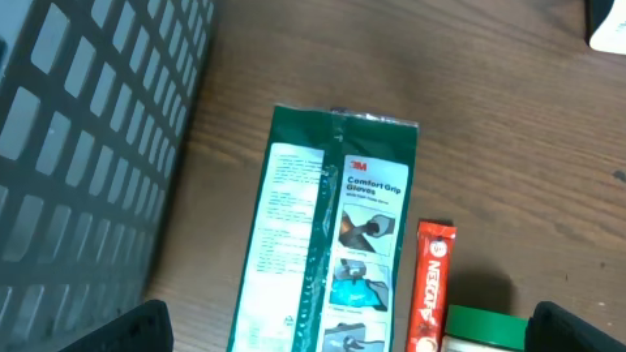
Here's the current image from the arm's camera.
If the red packet at (437,235) started tipping sideways toward the green glove pack, which side of the red packet at (437,235), left or right as the camera sees it, would need a brace?
=> left
Suppose a pointer is wrongly resting on the green glove pack instead of the red packet at (437,235). To fix it, should it slide right or left in the picture?
=> right
